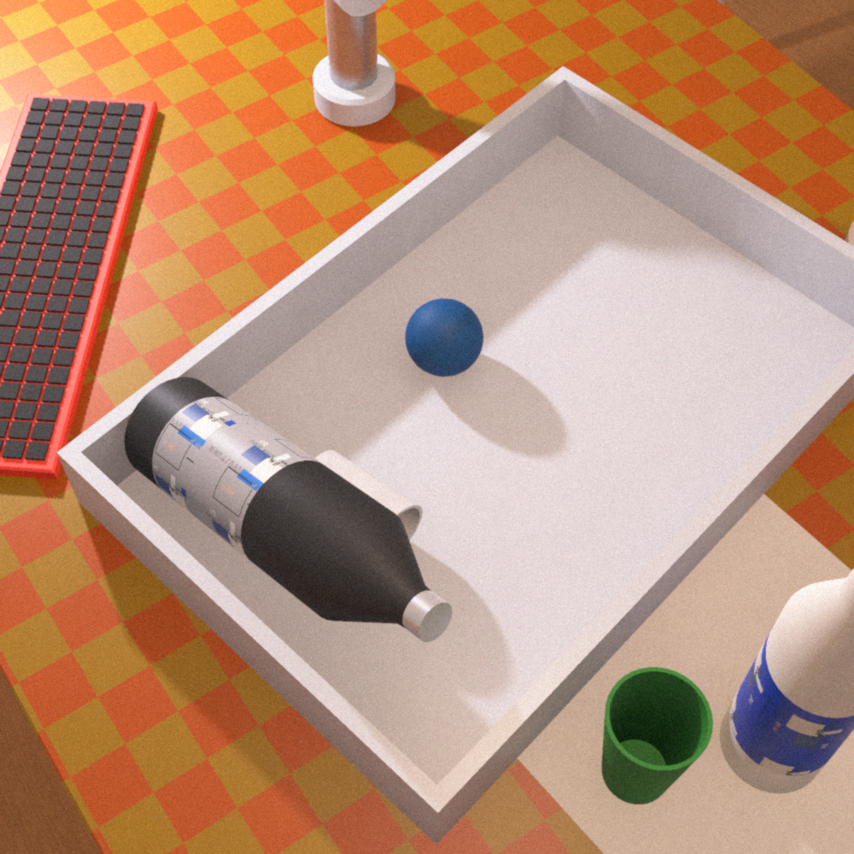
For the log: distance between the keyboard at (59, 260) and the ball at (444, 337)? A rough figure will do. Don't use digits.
Thirty-seven centimetres.
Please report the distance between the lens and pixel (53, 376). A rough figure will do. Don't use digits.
One hundred ten centimetres.
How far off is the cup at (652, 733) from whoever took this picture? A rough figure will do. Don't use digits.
Ninety-three centimetres.
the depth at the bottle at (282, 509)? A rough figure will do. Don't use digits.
Eighty-nine centimetres.
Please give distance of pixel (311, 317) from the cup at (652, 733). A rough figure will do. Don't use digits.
Forty-six centimetres.
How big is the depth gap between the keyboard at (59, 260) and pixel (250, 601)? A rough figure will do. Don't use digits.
Seventeen centimetres.
